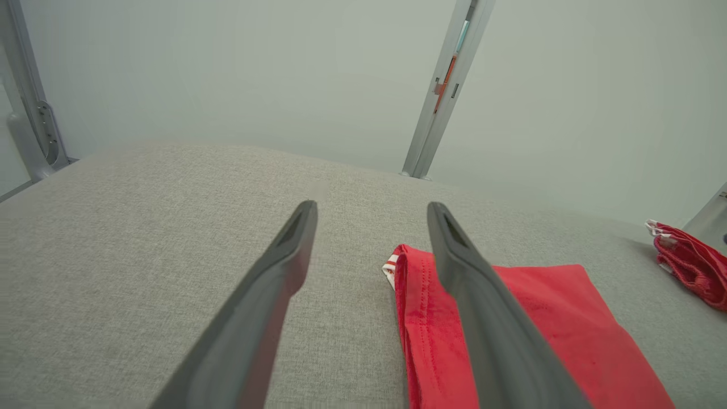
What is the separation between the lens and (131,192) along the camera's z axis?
0.29 m

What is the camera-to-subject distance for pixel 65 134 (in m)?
0.74

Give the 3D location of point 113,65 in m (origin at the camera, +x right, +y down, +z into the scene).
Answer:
(-0.614, -0.317, 0.647)

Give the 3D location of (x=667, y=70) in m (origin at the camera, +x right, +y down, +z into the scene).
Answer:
(0.772, -0.317, 0.655)

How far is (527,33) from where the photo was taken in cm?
62.0

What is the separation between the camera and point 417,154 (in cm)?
77.6

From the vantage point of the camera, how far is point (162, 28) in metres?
0.61

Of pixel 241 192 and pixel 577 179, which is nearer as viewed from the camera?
pixel 241 192

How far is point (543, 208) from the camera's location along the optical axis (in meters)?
0.50

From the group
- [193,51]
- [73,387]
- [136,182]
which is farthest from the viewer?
[193,51]

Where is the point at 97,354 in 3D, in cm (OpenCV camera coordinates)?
(-16.6, 10.0, 16.1)

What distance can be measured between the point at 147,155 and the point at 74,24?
569mm

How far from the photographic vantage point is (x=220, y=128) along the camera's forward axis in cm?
73.2

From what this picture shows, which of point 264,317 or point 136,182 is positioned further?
point 136,182

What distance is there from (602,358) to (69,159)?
4.033ft

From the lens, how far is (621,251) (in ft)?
1.35

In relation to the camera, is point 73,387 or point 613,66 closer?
point 73,387

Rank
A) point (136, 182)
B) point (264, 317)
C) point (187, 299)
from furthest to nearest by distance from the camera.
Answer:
point (136, 182) > point (187, 299) > point (264, 317)

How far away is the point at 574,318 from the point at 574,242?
22.1 cm

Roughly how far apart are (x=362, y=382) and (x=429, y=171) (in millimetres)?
679

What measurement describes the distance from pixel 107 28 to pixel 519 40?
95.6cm

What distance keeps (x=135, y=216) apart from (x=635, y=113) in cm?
108.1

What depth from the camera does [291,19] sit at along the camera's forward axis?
60.3 cm
